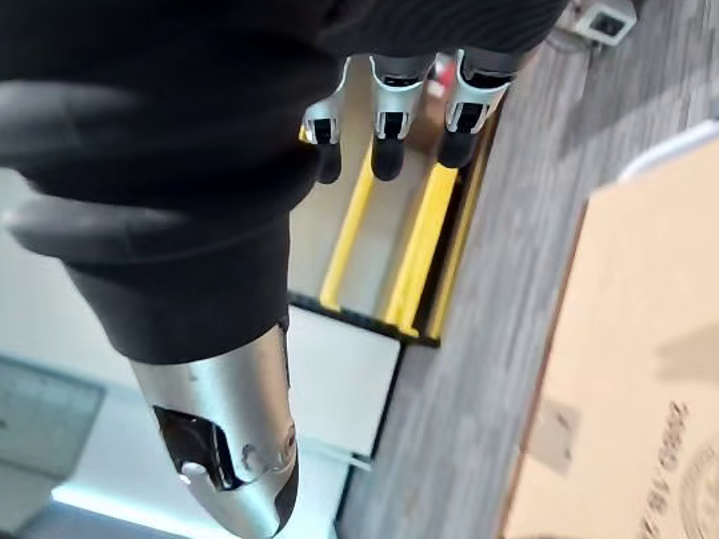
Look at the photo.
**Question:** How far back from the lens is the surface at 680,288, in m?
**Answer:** Roughly 0.217 m.

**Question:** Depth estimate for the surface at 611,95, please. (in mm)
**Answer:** Roughly 1209 mm.

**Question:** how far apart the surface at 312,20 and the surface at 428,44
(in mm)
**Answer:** Roughly 31 mm.

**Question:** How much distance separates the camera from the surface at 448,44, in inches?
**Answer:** Roughly 2.8 in.

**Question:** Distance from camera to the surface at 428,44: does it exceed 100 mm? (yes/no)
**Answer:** No.

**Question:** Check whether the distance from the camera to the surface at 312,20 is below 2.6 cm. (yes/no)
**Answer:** No.

